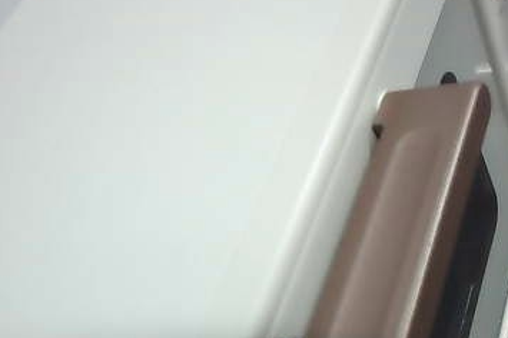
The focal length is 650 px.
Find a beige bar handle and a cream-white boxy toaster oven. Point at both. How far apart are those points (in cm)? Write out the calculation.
Beige bar handle: at (369, 330), depth: about 13.7 cm
Cream-white boxy toaster oven: at (259, 119), depth: about 17.2 cm
Difference in the image plane: about 5.6 cm
Depth difference = 17.2 - 13.7 = 3.5 cm
Straight-line distance = sqrt(difference in the image plane^2 + depth difference^2) = sqrt(5.6^2 + 3.5^2) = 6.6 cm
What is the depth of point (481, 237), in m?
0.253
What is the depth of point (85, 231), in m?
0.178
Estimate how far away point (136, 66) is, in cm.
21.5
